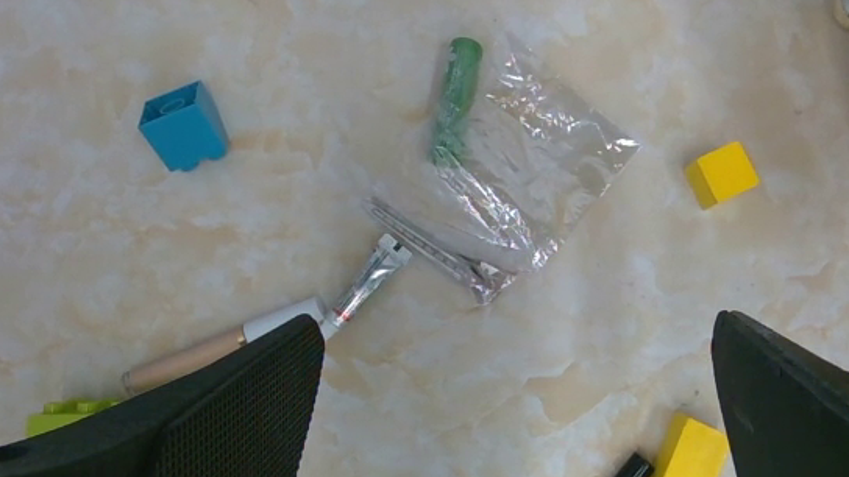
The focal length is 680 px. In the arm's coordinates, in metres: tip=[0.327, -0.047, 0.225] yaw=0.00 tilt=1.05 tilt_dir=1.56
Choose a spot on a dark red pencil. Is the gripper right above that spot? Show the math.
Dark red pencil: at (635, 468)
Where the gripper would land: (506, 349)
Error right in the image ≈ 0.064 m
Error up in the image ≈ -0.058 m
Image right, in the arm's axes = (cos(yaw), sin(yaw)) = (cos(0.00), sin(0.00)) = (1.000, 0.000)
Image up, in the arm's axes = (-sin(yaw), cos(yaw)) = (0.000, 1.000)
Move = error right × image right + error up × image up = 0.064 × (1.000, 0.000) + (-0.058) × (0.000, 1.000) = (0.064, -0.058) m
New position = tip + move = (0.327, -0.047) + (0.064, -0.058) = (0.391, -0.105) m
Distance to move = √(0.064² + (-0.058)²) = 0.086 m
Lined up (within 0.02 m)? 0.086 ≥ 0.02, so no
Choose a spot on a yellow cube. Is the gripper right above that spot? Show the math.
Yellow cube: at (718, 175)
Where the gripper would land: (506, 349)
Error right in the image ≈ 0.107 m
Error up in the image ≈ 0.088 m
Image right, in the arm's axes = (cos(yaw), sin(yaw)) = (cos(0.00), sin(0.00)) = (1.000, 0.000)
Image up, in the arm's axes = (-sin(yaw), cos(yaw)) = (0.000, 1.000)
Move = error right × image right + error up × image up = 0.107 × (1.000, 0.000) + 0.088 × (0.000, 1.000) = (0.107, 0.088) m
New position = tip + move = (0.327, -0.047) + (0.107, 0.088) = (0.434, 0.041) m
Distance to move = √(0.107² + 0.088²) = 0.139 m
Lined up (within 0.02 m)? 0.139 ≥ 0.02, so no
